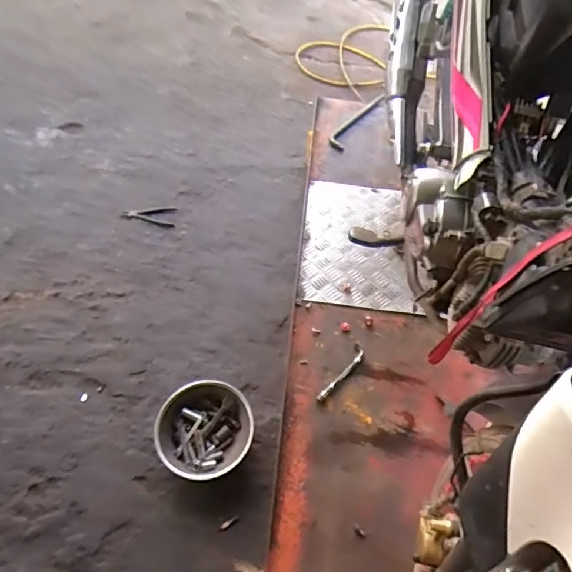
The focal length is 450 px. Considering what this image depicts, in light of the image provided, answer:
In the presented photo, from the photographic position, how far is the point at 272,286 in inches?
63.83

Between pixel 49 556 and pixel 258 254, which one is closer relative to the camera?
pixel 49 556

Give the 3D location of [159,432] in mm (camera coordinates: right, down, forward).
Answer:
(-353, 409, 1264)

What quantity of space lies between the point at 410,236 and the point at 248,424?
0.742m

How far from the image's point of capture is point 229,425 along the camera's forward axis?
131.4 cm

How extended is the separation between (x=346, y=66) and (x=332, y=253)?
1545 millimetres

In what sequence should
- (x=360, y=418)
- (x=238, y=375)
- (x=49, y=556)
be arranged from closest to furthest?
(x=360, y=418) < (x=49, y=556) < (x=238, y=375)

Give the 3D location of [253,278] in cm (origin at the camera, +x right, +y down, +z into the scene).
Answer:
(-11.5, -2.8, 162.5)

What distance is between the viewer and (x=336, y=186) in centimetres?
129.0

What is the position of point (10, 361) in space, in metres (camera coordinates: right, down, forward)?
(-0.846, 0.232, 1.395)

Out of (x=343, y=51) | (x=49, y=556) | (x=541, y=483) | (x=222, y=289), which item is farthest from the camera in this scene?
(x=343, y=51)

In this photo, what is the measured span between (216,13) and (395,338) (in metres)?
2.139

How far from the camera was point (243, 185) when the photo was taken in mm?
1875

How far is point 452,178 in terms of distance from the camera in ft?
2.717

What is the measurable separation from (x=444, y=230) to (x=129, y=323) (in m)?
1.059

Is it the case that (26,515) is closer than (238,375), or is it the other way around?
(26,515)

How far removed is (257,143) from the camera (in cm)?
195.7

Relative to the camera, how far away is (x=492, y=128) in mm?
733

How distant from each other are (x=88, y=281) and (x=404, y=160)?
1.107 meters

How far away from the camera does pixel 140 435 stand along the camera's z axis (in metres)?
1.312

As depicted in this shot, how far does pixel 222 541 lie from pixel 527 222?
3.492ft

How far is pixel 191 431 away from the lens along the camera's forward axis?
1.290m
